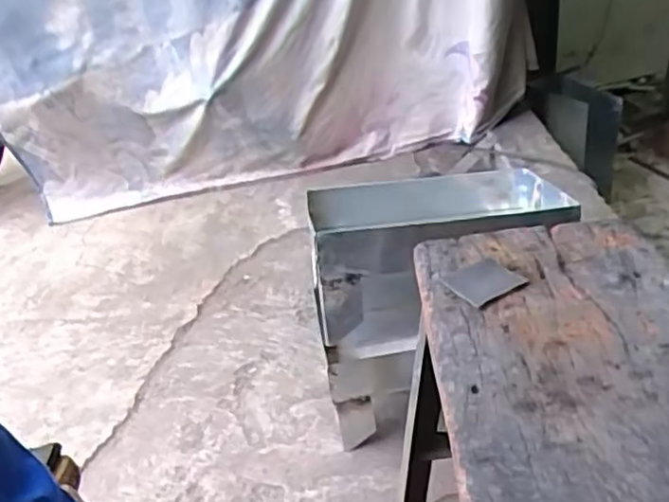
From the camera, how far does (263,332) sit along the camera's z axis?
1.318 metres

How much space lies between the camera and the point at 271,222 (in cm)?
167.3

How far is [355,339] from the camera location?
1.171 m

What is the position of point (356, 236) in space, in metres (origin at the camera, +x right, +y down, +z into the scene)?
(0.030, -0.019, 0.891)

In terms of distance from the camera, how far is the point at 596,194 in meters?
1.467

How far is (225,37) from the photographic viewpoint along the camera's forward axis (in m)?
1.530

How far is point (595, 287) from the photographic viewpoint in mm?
653

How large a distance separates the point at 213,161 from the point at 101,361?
695 millimetres

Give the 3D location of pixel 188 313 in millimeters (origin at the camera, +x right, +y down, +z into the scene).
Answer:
(-305, 129, 1400)

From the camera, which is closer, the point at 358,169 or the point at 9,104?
the point at 9,104

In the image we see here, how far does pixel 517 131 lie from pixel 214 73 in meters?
0.727

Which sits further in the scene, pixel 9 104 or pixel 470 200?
pixel 9 104

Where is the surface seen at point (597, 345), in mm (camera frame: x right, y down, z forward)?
(228, 82, 582)

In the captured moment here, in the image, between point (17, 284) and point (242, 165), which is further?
point (242, 165)

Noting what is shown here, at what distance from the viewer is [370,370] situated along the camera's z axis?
96.8 centimetres

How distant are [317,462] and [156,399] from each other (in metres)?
0.347

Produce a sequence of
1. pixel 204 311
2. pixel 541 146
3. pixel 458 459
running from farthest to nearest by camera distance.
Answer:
1. pixel 541 146
2. pixel 204 311
3. pixel 458 459

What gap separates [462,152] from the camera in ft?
5.528

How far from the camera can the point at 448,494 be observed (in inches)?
36.81

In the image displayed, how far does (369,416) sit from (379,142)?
1.001 m

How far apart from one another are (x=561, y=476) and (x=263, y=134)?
4.482ft

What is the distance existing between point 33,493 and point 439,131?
1.595 meters

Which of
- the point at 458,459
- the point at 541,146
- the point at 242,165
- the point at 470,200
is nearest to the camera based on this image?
the point at 458,459
